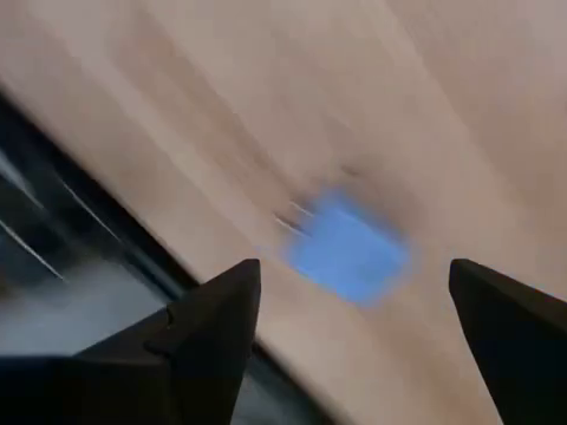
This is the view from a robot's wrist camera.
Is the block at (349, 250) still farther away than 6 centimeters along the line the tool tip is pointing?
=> yes
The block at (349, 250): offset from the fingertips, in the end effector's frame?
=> 0.2 centimeters right; 4.0 centimeters down; 9.5 centimeters forward
